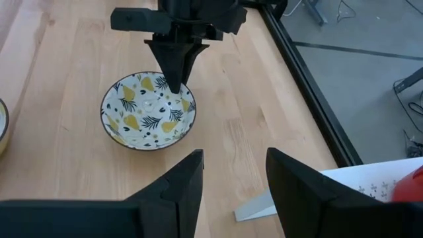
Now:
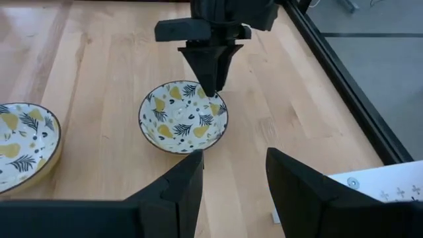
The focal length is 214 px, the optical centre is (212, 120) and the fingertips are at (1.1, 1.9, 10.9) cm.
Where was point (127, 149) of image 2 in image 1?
[87, 141]
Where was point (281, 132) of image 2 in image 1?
[248, 133]
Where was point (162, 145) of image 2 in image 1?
[124, 137]
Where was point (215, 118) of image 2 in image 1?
[184, 115]
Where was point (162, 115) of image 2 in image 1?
[131, 105]
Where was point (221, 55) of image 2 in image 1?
[188, 53]
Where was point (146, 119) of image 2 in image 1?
[110, 108]
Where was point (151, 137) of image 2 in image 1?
[113, 128]
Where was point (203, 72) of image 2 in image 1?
[169, 68]
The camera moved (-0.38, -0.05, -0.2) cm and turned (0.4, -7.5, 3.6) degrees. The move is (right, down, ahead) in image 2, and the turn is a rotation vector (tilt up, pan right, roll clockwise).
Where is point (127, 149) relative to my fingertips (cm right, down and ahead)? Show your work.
In image 1: (87, 141)
Lens distortion: small
Without the rotation = (87, 141) rotated by (-0.4, 7.5, -3.6) degrees = (123, 148)
Disparity in x = 123 - 127 = -4 px, too small to triangulate
Depth ≈ 30.8 cm
Right of the camera ≈ -12.4 cm
Down from the camera ≈ 4.1 cm
Offset = (right, down, depth) - fingertips = (-12.4, 4.1, 30.8) - (1.1, 1.9, 10.9) = (-13.5, 2.2, 19.9) cm
If I closed now, would that point be between the fingertips? no
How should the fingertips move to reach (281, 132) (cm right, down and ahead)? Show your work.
In image 1: (248, 133)
Lens distortion: small
Without the rotation = (248, 133) rotated by (-0.4, 7.5, -3.6) degrees = (278, 132)
Disparity in x = 278 - 281 = -3 px, too small to triangulate
Depth ≈ 35.6 cm
Right of the camera = (x - centre x) * depth / focal length = (281 - 212) * 35.6 / 214 = 11.5 cm
Down from the camera = (y - centre y) * depth / focal length = (132 - 120) * 35.6 / 214 = 2.0 cm
Offset = (right, down, depth) - fingertips = (11.5, 2.0, 35.6) - (1.1, 1.9, 10.9) = (10.4, 0.1, 24.7) cm
If I closed now, would that point be between the fingertips? no
